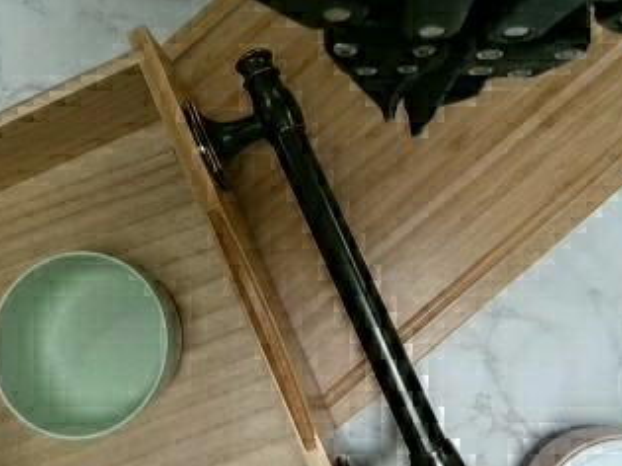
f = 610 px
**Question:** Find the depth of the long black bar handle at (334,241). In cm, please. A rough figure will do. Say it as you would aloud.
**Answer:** thirty-six centimetres

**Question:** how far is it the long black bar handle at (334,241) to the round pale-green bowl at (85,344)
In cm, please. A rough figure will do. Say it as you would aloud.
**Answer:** nineteen centimetres

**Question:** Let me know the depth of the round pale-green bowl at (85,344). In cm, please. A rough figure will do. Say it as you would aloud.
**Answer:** forty-one centimetres

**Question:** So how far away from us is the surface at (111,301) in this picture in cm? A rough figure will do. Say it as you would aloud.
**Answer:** forty-one centimetres

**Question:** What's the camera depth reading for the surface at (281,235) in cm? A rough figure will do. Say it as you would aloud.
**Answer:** forty-three centimetres

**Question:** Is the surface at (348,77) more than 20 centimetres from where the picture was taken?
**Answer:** yep

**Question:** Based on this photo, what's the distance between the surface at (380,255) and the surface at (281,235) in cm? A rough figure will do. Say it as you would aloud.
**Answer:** seven centimetres

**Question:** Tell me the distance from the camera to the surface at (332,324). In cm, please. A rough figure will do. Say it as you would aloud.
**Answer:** forty-two centimetres

